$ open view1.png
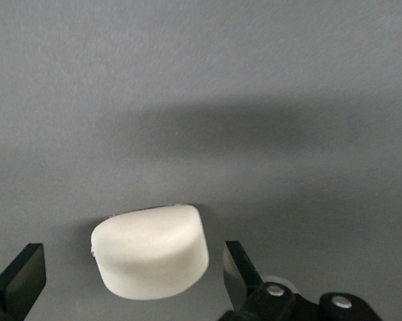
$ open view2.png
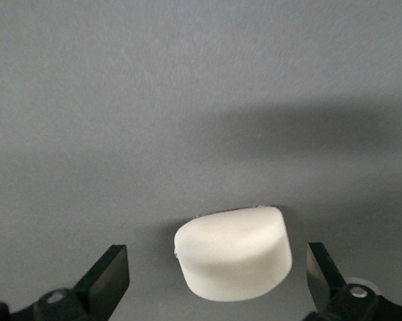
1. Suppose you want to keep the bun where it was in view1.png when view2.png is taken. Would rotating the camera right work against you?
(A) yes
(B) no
B
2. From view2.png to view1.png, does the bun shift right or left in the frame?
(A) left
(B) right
A
